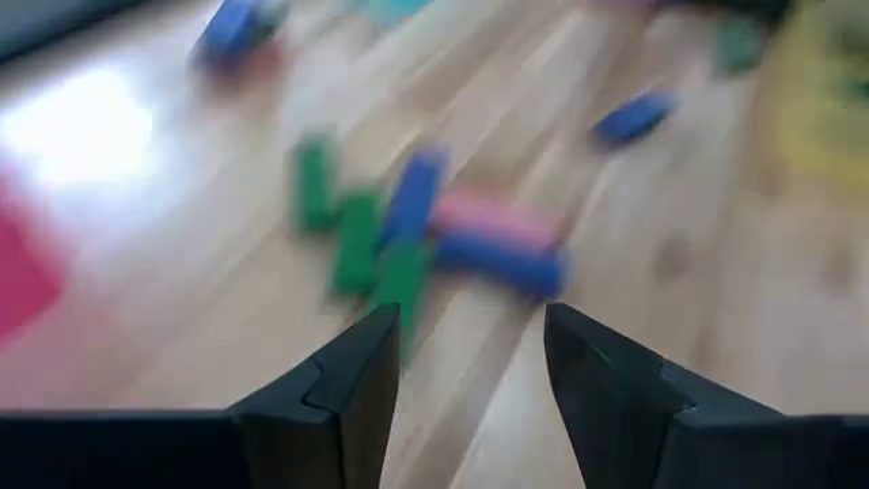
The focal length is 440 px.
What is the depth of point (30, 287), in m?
0.210
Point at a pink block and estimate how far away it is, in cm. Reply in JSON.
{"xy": [466, 211], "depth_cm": 27.1}
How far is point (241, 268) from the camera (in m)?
0.247
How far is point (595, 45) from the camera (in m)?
0.432
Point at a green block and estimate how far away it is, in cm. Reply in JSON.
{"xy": [355, 277], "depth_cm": 23.6}
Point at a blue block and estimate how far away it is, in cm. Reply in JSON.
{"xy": [532, 272], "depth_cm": 25.1}
